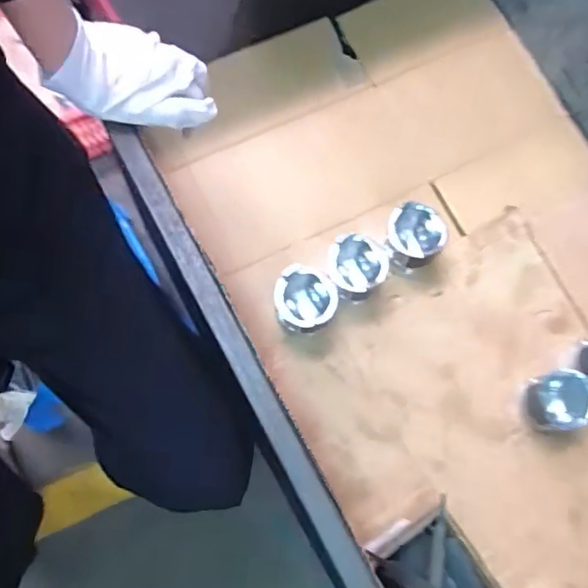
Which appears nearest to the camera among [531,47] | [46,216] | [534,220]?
[46,216]

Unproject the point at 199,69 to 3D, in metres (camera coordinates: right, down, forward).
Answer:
(-0.084, -0.198, 0.495)

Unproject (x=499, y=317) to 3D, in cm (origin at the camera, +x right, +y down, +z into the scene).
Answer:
(30.6, 3.8, 79.4)

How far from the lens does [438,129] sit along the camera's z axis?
90.2 centimetres

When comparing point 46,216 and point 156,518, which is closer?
point 46,216

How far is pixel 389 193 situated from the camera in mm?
885

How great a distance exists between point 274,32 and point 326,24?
0.09 meters

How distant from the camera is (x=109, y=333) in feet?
1.78

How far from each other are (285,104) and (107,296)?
1.638ft

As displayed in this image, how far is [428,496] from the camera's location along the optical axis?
0.73 metres

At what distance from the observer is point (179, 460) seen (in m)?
0.54

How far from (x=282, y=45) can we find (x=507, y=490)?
30.69 inches

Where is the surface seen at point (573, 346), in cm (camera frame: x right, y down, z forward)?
(43.0, 8.4, 81.2)

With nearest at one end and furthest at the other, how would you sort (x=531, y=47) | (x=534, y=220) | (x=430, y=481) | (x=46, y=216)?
(x=46, y=216)
(x=430, y=481)
(x=534, y=220)
(x=531, y=47)

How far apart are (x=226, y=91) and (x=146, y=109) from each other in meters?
0.46

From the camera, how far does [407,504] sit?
2.377 feet

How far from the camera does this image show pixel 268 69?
0.91 m

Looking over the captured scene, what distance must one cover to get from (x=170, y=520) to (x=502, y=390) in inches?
25.05

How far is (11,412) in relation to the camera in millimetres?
301

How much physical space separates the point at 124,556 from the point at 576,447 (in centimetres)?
77.5

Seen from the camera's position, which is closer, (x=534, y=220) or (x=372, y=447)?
(x=372, y=447)

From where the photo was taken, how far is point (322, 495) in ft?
1.30
